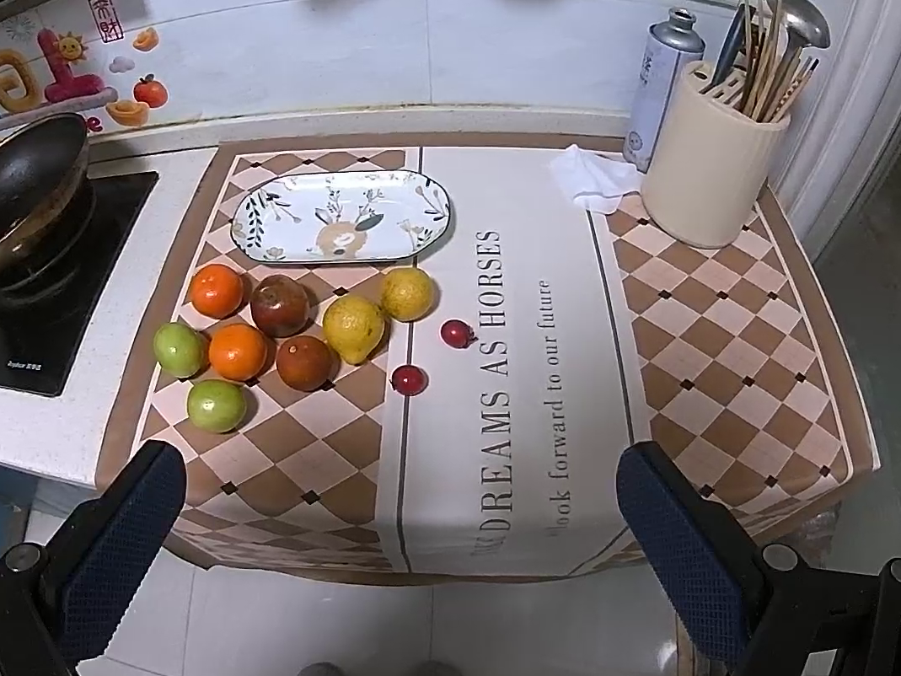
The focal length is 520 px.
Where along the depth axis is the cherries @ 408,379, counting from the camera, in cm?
50.4

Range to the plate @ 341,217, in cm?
65.9

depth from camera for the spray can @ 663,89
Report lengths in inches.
22.8

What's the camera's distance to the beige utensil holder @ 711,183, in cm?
52.4

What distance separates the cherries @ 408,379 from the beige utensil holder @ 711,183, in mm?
417

